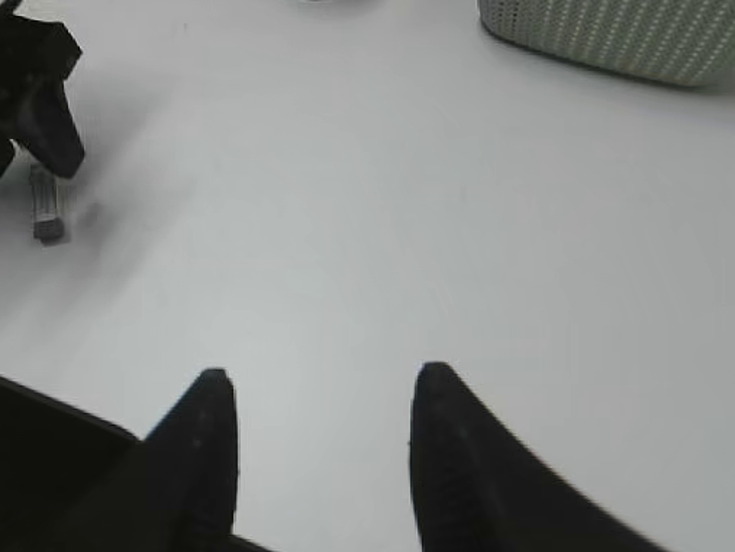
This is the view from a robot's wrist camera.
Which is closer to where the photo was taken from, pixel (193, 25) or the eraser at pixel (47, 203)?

That would be the eraser at pixel (47, 203).

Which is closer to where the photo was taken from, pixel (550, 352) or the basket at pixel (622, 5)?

That would be pixel (550, 352).

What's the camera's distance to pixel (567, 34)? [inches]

18.1 in.

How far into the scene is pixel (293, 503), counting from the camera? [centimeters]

Maybe 31.1 cm.

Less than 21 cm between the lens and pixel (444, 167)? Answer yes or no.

No

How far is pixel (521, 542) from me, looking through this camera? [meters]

It's 0.072 m away.

